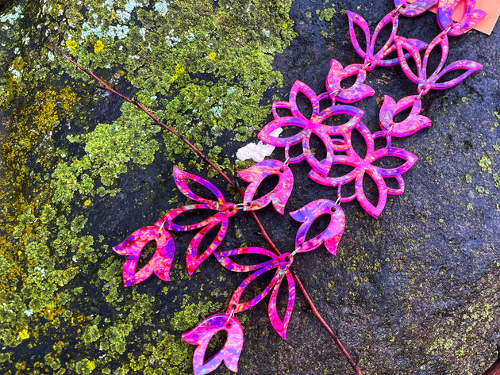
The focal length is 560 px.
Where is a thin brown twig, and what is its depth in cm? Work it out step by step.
Pixel: (147, 112)
Edge pixels: (53, 44), (231, 181)
Span in the image = sqrt((231 - 53)**2 + (181 - 44)**2) = 225 px
Real span ~ 9.6 cm
Depth = focal length * real span / span in the image = 560 * 9.6 / 225 = 23.9 cm
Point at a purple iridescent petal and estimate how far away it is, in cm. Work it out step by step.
Pixel: (274, 304)
Edge pixels: (280, 336), (287, 270)
Span in the image = sqrt((287 - 280)**2 + (336 - 270)**2) = 66 px
Real span ~ 2.7 cm
Depth = focal length * real span / span in the image = 560 * 2.7 / 66 = 22.9 cm
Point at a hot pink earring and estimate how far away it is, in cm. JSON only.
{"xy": [320, 173], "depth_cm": 24.3}
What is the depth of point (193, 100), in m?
0.252
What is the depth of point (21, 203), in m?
0.242
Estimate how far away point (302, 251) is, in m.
0.237
